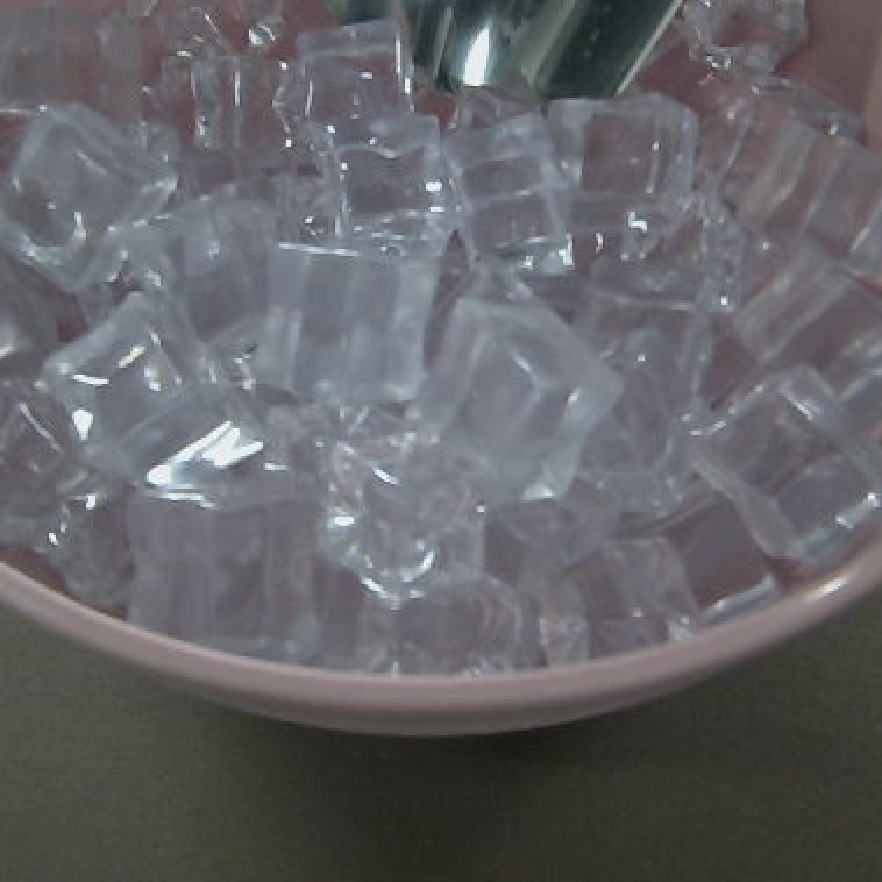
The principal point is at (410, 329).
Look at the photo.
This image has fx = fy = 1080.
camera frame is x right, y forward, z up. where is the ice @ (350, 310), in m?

(-0.010, 0.187, 0.003)

